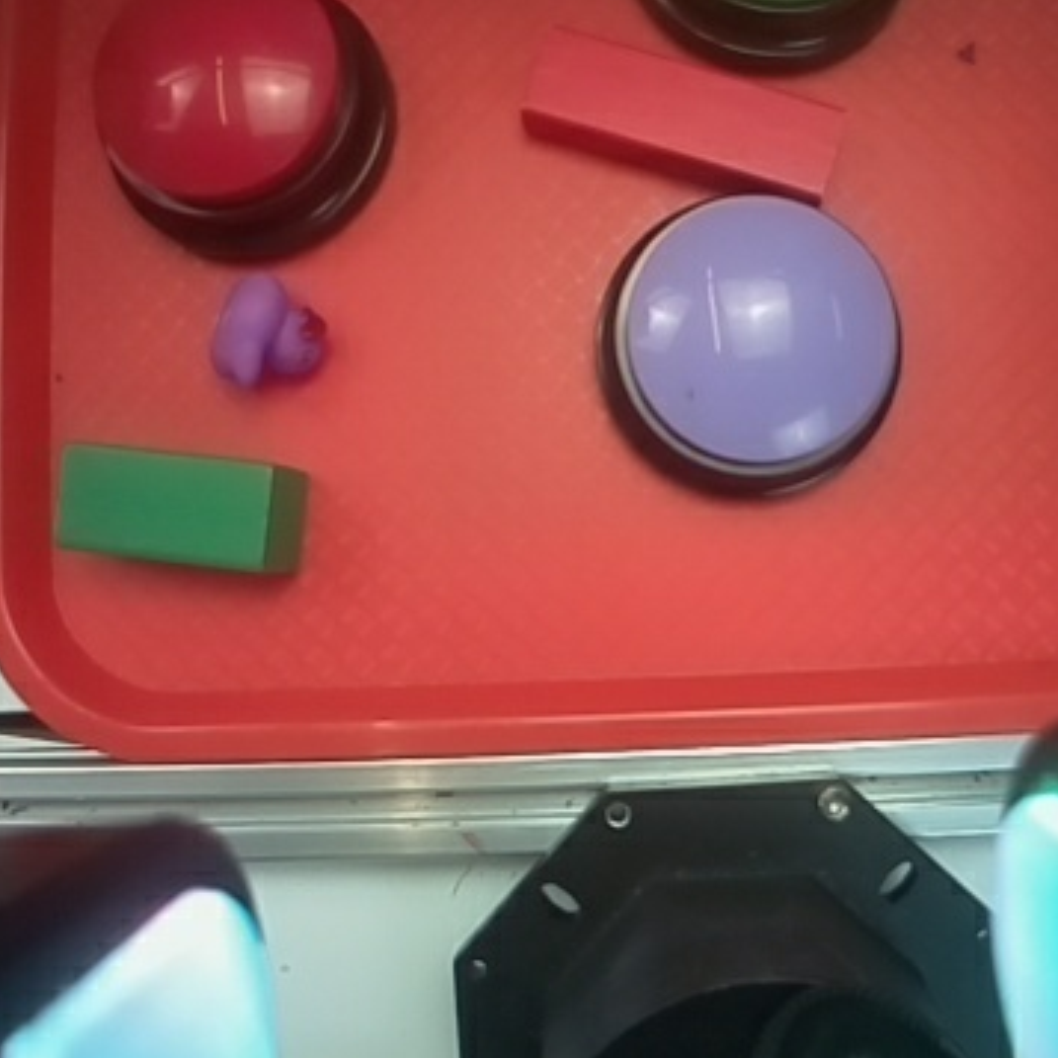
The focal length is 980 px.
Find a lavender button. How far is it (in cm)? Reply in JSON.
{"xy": [757, 339], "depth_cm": 26.1}
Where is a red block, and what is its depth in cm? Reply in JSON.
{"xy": [683, 117], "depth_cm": 27.8}
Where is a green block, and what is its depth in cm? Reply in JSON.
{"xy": [182, 508], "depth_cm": 25.8}
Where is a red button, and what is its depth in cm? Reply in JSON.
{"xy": [235, 84], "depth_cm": 25.5}
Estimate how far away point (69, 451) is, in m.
0.260
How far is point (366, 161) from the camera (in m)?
0.278
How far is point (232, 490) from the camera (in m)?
0.258
